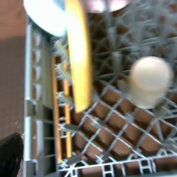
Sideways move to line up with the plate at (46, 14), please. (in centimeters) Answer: Left by 10.0 cm.
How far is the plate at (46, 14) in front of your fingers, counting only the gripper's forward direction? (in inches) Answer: Roughly 10.2 in.
